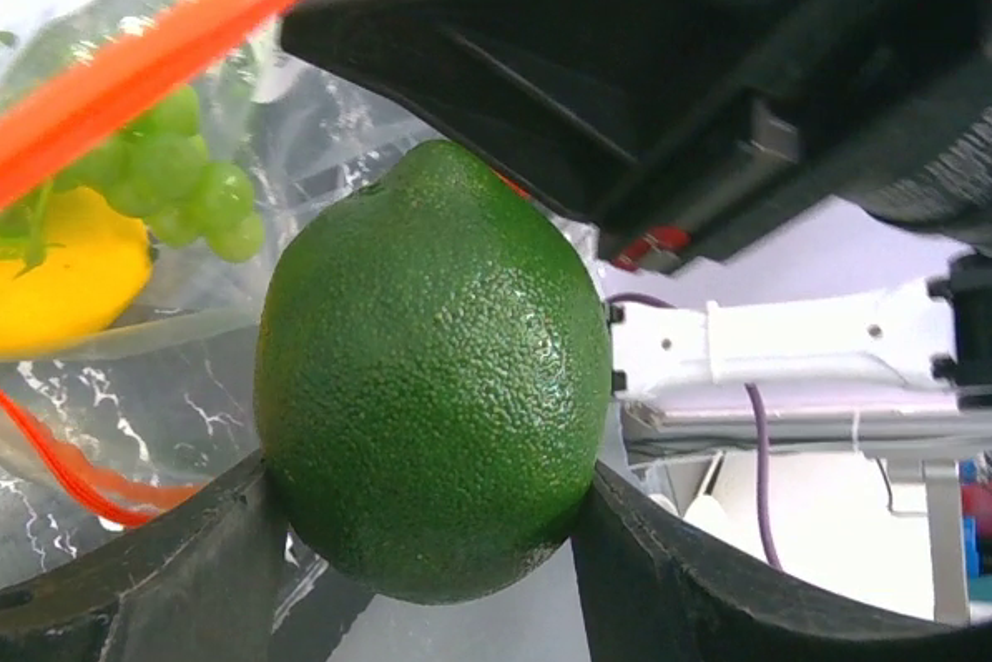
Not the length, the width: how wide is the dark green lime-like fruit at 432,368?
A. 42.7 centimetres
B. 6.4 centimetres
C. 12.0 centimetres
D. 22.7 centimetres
B.
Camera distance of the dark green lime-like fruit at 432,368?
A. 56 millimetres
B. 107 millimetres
B.
